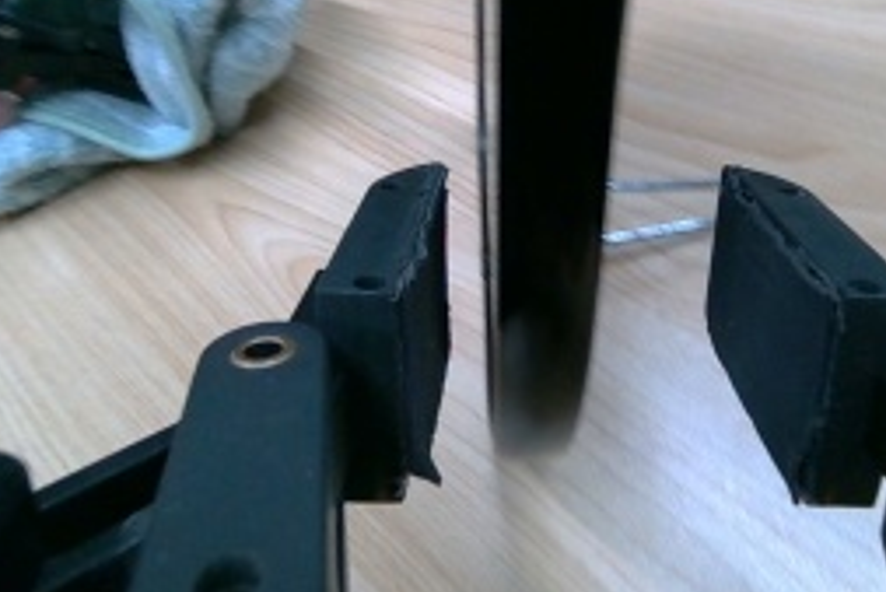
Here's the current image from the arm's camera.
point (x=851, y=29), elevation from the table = 0.0 cm.
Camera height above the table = 15.2 cm.
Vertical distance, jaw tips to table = 7.1 cm.
